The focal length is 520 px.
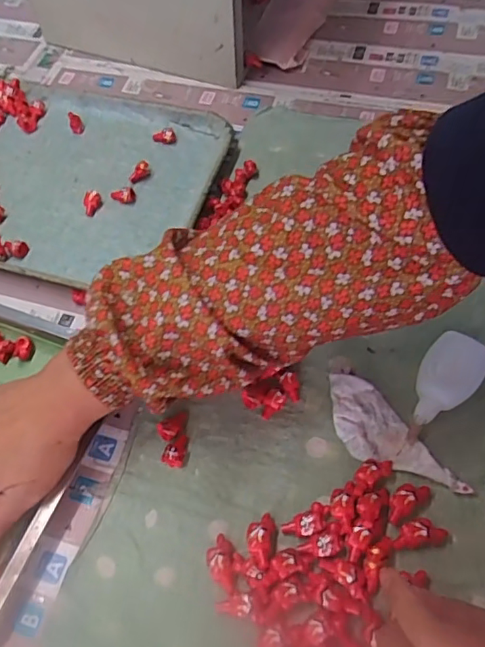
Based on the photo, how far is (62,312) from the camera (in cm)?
49.2

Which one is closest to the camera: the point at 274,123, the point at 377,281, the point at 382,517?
the point at 377,281

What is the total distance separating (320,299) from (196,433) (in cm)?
17.3

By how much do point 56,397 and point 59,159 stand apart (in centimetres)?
34.0

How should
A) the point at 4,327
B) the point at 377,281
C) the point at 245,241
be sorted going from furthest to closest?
the point at 4,327 > the point at 245,241 > the point at 377,281

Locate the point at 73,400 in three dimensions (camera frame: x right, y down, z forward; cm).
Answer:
(-11.8, 5.4, 35.6)

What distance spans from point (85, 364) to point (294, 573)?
20.3 centimetres

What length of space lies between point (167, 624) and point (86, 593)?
63 mm

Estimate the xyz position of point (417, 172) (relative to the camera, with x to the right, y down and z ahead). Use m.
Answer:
(0.092, -0.078, 0.286)

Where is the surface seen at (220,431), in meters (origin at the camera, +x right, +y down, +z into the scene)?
(-0.019, 0.090, 0.424)

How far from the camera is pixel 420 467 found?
395 mm

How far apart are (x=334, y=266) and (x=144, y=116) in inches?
15.63

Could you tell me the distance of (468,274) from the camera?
296 millimetres

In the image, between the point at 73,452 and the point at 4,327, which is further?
the point at 4,327

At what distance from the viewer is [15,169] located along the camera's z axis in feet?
1.929

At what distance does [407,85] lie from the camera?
0.629 metres

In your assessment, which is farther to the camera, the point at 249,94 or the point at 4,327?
the point at 249,94

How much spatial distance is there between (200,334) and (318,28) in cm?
52.7

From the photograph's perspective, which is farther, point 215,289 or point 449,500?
point 449,500

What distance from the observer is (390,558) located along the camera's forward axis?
36.2cm

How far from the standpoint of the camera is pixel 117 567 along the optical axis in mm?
368

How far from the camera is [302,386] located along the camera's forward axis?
43.9 centimetres

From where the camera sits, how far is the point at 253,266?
325mm
